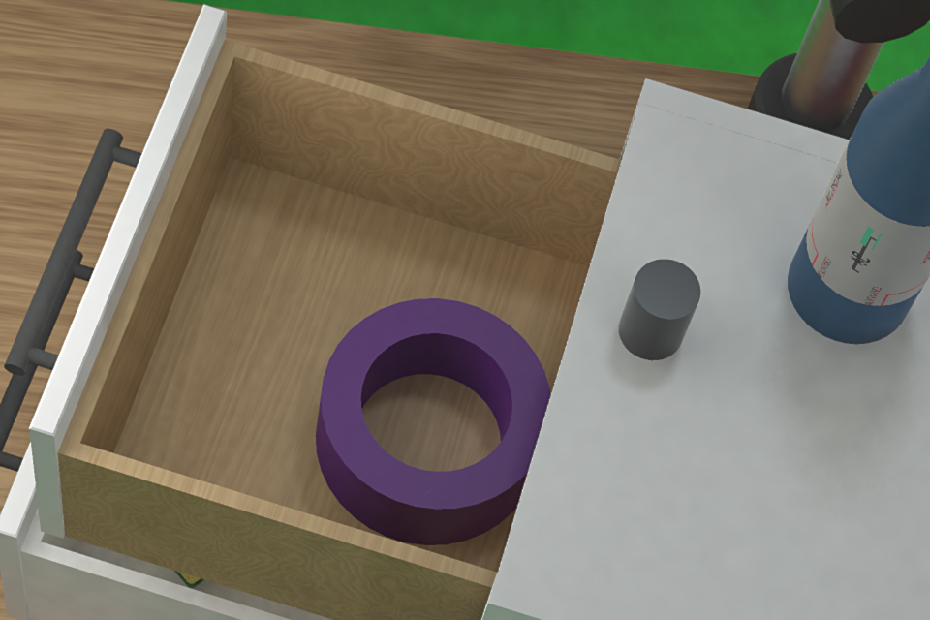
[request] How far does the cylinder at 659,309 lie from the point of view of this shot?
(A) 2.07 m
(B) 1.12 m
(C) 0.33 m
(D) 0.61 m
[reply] B
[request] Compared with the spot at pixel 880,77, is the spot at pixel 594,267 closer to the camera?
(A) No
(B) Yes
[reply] B
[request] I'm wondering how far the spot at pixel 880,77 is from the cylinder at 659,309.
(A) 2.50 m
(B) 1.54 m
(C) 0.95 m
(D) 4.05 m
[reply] B
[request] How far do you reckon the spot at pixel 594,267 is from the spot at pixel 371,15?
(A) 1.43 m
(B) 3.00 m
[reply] A
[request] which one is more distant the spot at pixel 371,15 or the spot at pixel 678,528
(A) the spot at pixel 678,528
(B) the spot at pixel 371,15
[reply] B
